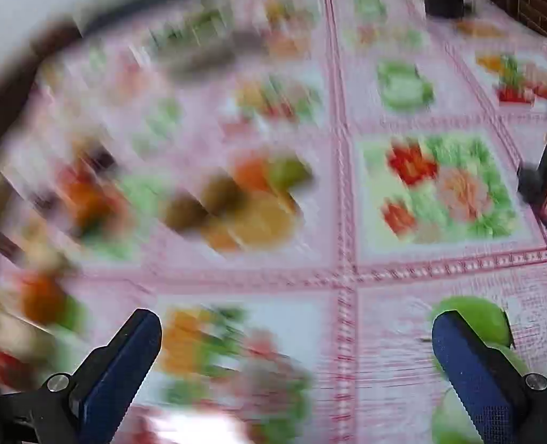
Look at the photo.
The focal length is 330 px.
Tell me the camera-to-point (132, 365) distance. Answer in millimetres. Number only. 85
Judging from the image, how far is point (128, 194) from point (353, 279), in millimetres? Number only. 200
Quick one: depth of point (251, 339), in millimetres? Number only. 156
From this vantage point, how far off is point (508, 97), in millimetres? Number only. 211
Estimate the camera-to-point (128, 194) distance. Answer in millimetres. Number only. 263
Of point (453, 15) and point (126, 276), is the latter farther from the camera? no
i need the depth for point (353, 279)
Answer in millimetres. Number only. 163
